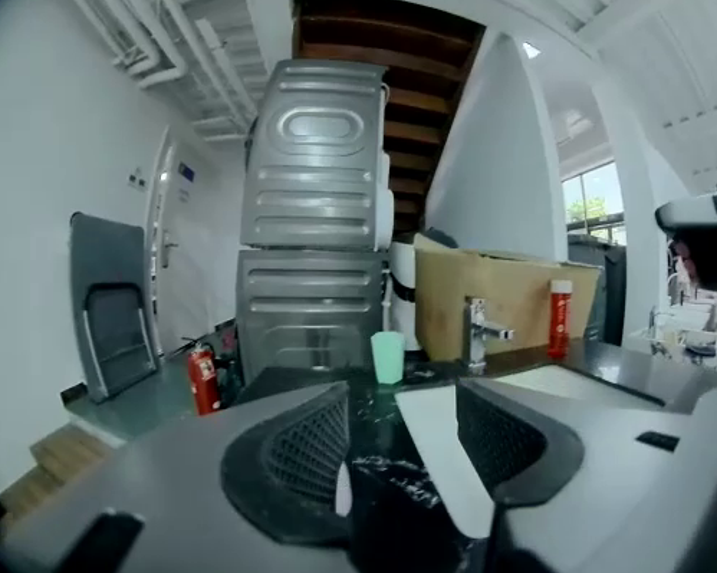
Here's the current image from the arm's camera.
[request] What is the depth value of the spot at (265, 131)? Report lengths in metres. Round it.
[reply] 0.69
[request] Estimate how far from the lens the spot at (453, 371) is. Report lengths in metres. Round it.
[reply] 0.46
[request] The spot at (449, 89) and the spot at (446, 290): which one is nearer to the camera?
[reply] spot at (446, 290)
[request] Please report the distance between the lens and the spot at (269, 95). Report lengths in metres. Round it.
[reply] 0.68
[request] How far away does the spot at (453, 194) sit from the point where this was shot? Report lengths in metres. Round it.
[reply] 1.76
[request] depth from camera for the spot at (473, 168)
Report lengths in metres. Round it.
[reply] 1.39
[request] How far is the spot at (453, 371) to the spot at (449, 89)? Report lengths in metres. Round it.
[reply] 1.95
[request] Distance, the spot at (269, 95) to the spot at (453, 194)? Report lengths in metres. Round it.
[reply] 1.64
